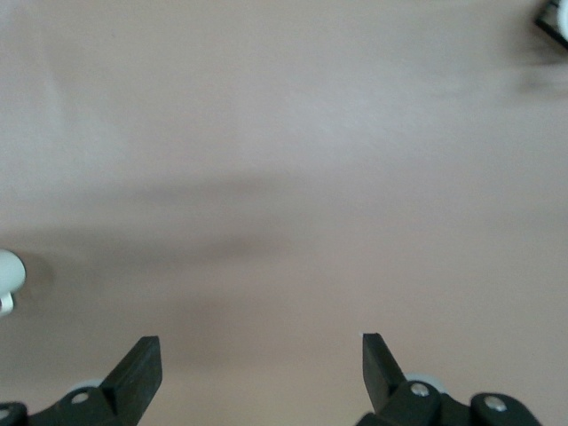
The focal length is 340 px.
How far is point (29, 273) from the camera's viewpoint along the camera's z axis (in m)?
0.597

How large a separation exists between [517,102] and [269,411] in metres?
0.675

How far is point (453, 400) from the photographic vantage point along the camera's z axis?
10.4 centimetres

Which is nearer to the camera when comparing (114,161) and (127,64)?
(127,64)

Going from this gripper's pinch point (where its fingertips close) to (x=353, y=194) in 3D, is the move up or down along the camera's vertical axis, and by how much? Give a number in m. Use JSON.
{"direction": "up", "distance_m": 0.091}

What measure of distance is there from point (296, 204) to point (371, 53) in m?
0.252

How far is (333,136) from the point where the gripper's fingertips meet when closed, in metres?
0.418

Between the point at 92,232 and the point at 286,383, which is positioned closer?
the point at 92,232

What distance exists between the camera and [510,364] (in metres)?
0.606

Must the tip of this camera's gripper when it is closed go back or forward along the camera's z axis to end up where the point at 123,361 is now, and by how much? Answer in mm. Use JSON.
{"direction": "back", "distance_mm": 38}

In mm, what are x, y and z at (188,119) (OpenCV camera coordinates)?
(-152, -148, 533)

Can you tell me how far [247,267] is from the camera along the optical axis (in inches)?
22.98

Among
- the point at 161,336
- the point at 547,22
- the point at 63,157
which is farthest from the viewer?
the point at 161,336

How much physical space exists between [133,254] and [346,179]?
380 mm

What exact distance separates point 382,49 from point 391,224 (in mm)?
267

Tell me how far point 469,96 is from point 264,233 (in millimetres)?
381

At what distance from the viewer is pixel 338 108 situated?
0.522 meters

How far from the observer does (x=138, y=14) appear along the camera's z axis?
0.502m

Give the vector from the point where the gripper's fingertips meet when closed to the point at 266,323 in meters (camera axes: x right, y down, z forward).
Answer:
(-0.024, 0.133, 0.441)

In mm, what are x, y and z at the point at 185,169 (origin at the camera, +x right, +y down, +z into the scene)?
(-161, -73, 551)

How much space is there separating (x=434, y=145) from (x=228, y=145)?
32.0cm

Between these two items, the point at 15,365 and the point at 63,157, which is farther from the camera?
the point at 15,365

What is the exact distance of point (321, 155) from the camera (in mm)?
539

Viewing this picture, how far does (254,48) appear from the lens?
0.507 meters

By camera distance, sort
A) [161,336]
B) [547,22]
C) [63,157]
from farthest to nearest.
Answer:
[161,336] > [63,157] > [547,22]

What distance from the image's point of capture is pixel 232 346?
0.618m

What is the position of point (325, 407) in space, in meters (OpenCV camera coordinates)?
(0.073, 0.363, 0.640)
